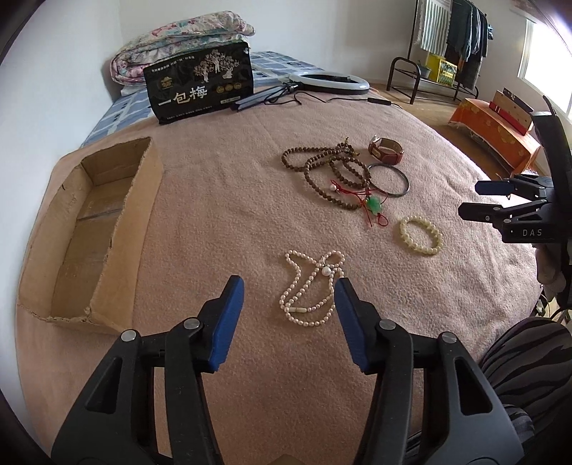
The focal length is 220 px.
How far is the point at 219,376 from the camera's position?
145 mm

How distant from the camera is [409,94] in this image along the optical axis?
1.583 m

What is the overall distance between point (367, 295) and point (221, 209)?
186 mm

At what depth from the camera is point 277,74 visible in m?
0.710

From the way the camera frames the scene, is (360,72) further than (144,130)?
Yes

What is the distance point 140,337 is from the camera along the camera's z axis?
0.064 m

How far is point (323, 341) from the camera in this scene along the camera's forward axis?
0.167 metres

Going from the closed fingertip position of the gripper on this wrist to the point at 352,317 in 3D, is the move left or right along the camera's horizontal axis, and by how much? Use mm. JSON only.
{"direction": "right", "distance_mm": 27}

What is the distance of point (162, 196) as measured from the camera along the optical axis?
0.267 metres

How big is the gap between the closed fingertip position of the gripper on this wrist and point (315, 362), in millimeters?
85

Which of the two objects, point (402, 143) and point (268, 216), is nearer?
point (268, 216)

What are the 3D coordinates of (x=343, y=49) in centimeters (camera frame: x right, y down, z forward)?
(49.4, -153.2, 142.9)

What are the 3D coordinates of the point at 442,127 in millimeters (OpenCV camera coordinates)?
(1171, -741, 1238)

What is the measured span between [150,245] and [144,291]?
0.186 ft

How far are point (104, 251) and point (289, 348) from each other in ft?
0.788

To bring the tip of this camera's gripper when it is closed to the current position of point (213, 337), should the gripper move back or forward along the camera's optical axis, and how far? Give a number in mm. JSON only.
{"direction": "back", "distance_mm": 62}

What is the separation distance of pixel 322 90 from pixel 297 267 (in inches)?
20.46

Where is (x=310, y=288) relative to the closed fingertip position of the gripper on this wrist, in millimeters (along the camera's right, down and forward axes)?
(22, 23, 65)

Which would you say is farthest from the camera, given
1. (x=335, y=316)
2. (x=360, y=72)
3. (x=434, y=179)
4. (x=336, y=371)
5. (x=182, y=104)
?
(x=360, y=72)

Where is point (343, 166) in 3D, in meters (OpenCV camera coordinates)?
(0.082, -0.085, 0.305)

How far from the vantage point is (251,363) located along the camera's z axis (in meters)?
0.154

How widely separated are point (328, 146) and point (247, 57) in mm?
291

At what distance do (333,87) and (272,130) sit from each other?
0.281 metres

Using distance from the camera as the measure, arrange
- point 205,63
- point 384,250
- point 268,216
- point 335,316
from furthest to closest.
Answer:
point 205,63
point 268,216
point 384,250
point 335,316

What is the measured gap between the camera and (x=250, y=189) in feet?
0.894

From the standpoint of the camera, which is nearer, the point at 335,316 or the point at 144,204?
the point at 335,316

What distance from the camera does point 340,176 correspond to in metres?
0.286
